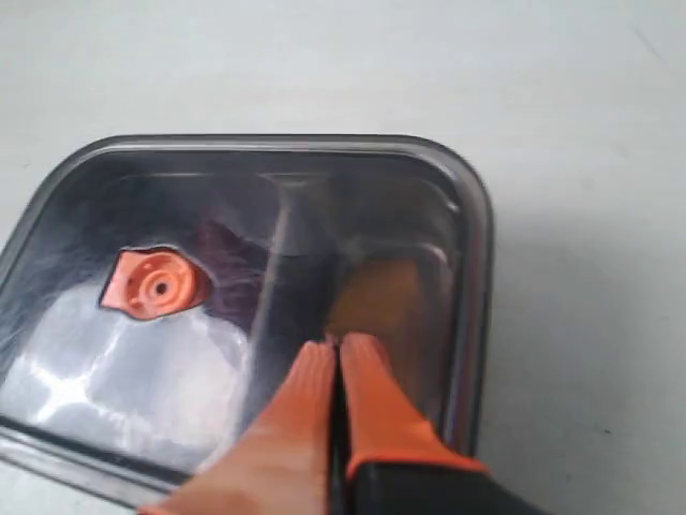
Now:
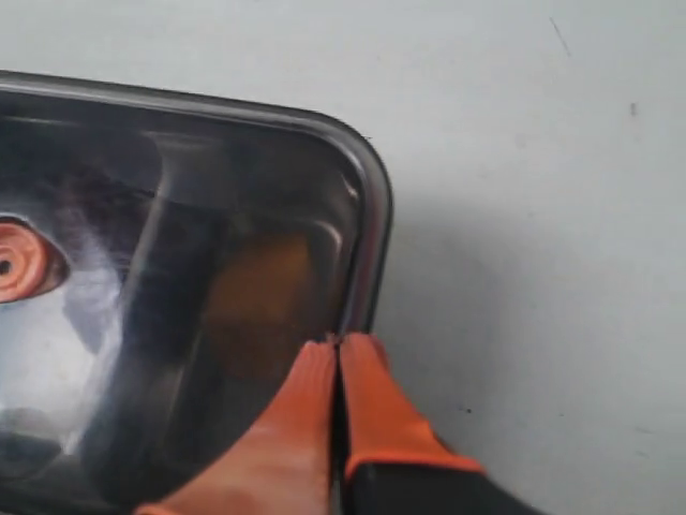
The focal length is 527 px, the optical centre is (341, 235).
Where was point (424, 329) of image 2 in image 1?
[547, 347]
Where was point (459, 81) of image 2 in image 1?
[560, 99]
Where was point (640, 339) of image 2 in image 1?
out of view
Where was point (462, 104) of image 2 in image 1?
[565, 121]
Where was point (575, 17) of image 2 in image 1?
[678, 22]
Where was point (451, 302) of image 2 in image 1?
[574, 317]
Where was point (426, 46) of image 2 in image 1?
[521, 72]
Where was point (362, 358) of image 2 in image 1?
on the gripper
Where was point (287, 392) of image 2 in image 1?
on the gripper
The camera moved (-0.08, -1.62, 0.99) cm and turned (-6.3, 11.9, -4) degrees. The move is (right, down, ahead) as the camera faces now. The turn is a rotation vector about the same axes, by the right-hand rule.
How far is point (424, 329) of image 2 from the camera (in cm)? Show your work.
Same point in image 1: (547, 347)
Lens distortion: small
Corrected for the turn = (547, 347) rotated by (6.3, -11.9, 4) degrees = (421, 292)
Parallax in y = 292 - 329 = -37 px
Pixels from centre = 292 - 235 = 57 px
Depth = (focal length * move down - pixels from centre * move ahead) / parallax = (527 * (-1.62) - 57 * 0.99) / (-37) = (-853.74 - 56.43) / (-37) = -910.17 / (-37) = 24.6 cm
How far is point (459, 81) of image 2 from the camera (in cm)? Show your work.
Same point in image 1: (560, 99)
Lens distortion: small
Corrected for the turn = (560, 99) rotated by (6.3, -11.9, 4) degrees = (456, 58)
Parallax in y = 58 - 81 = -23 px
Pixels from centre = 58 - 235 = -177 px
Depth = (focal length * move down - pixels from centre * move ahead) / parallax = (527 * (-1.62) - (-177) * 0.99) / (-23) = (-853.74 - (-175.23)) / (-23) = -678.51 / (-23) = 29.5 cm
